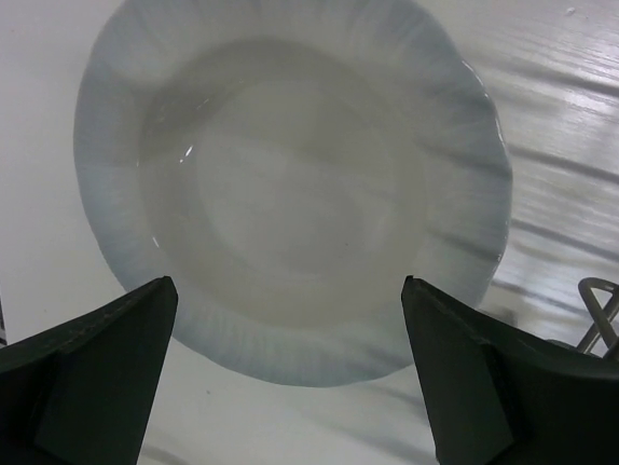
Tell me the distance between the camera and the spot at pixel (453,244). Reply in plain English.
18.3 cm, roughly.

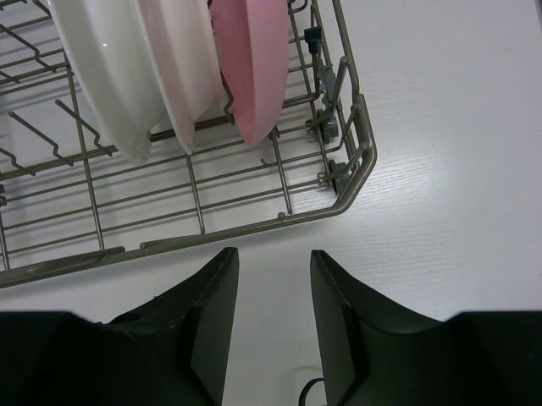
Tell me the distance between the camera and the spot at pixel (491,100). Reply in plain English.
33.7 cm, roughly.

